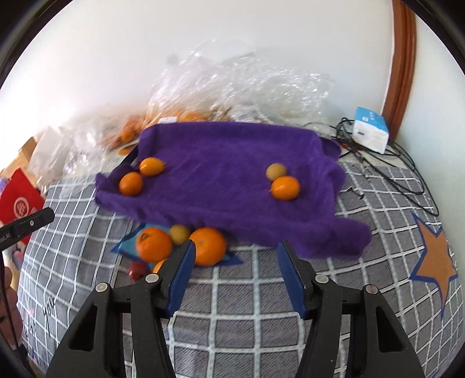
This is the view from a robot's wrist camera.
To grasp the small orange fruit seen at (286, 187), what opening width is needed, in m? 0.037 m.
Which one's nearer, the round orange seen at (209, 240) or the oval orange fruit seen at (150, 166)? The round orange.
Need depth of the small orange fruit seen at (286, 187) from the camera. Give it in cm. 21.5 cm.
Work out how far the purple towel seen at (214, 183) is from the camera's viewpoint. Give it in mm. 257 mm.
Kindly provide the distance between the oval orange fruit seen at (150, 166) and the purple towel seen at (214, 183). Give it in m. 0.109 m.
